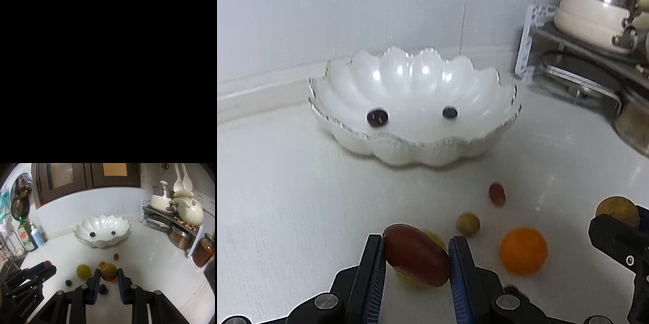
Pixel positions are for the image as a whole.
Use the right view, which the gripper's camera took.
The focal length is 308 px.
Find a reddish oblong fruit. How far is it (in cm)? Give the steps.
Location: (418, 255)
Edges: (404, 275), (428, 234)
Size in the image = √((428 − 404)² + (275 − 234)²) = 48 px
Real size ≈ 1.9 cm
Depth = focal length × real size ÷ size in the image = 308 × 1.9 ÷ 48 = 12.2 cm
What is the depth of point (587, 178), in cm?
38.1
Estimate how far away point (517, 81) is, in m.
0.62
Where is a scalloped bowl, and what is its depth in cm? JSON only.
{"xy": [415, 147], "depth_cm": 30.9}
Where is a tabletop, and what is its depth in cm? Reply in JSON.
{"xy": [220, 207], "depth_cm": 30.2}
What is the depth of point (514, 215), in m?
0.33
